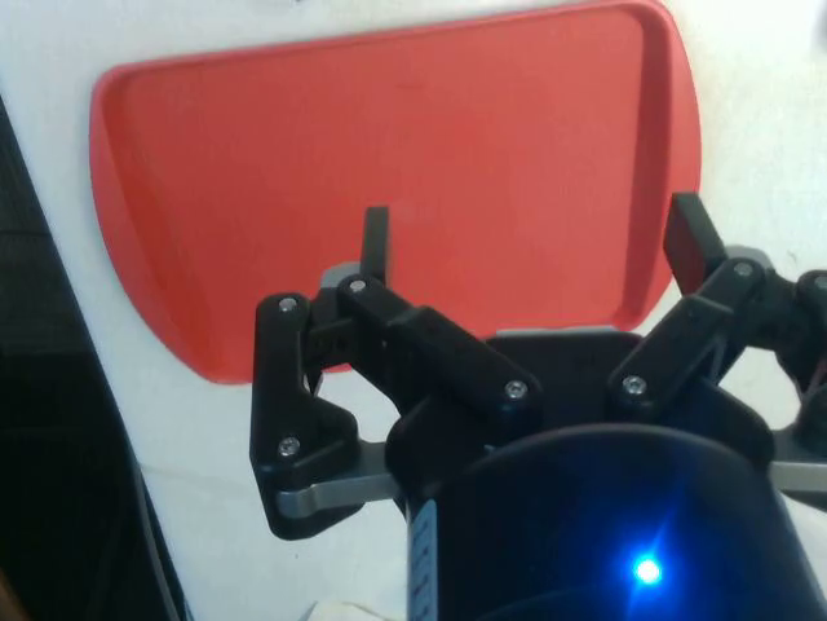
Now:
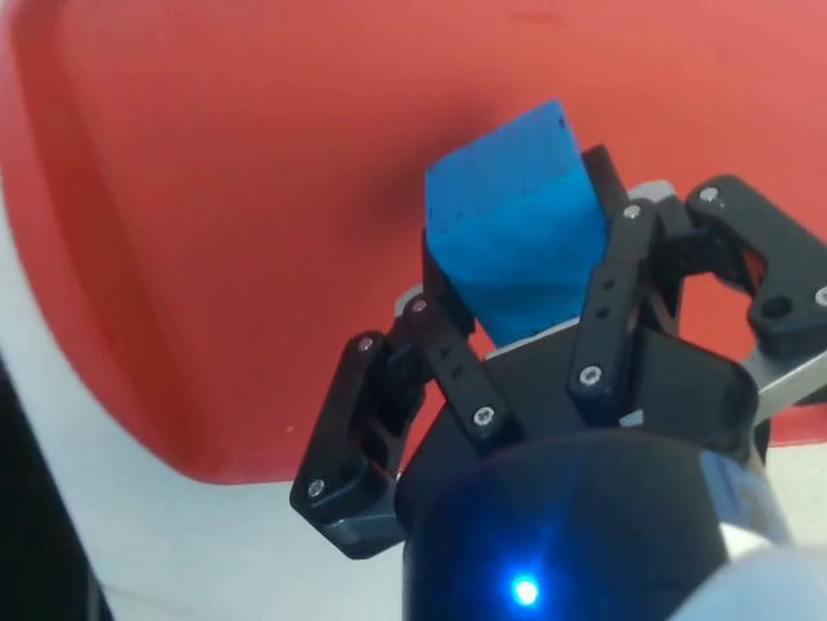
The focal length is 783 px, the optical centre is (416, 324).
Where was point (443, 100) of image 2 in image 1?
[359, 131]
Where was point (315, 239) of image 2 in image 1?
[286, 217]
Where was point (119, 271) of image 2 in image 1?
[164, 242]
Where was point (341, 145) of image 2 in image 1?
[300, 159]
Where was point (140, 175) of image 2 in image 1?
[176, 182]
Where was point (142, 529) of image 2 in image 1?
[173, 421]
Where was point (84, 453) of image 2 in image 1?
[134, 367]
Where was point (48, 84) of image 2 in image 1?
[124, 132]
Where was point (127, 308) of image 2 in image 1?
[169, 265]
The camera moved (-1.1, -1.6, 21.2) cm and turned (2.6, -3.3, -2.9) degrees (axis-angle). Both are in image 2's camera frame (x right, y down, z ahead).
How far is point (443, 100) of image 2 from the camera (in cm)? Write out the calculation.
Same point in image 1: (359, 131)
Lens distortion: small
With the camera's turn undone = (359, 131) rotated by (-2.6, 3.3, 2.9) degrees = (413, 167)
Disparity in y = 167 − 100 = 67 px
Pixels from centre = 167 − 324 = -157 px
Depth = (focal length × move down − pixels from centre × move ahead) ÷ disparity = (783 × (-1.6) − (-157) × 21.2) ÷ 67 = (-1252.8 − (-3328.4)) ÷ 67 = 2075.6 ÷ 67 = 31.0 cm
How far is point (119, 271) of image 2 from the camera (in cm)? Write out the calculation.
Same point in image 1: (164, 242)
Lens distortion: small
With the camera's turn undone = (164, 242) rotated by (-2.6, 3.3, 2.9) degrees = (217, 268)
Disparity in x = 217 − 119 = 98 px
Pixels from centre = 217 − 416 = -199 px
Depth = (focal length × move right − pixels from centre × move ahead) ÷ disparity = (783 × (-1.1) − (-199) × 21.2) ÷ 98 = (-861.3 − (-4218.8)) ÷ 98 = 3357.5 ÷ 98 = 34.3 cm
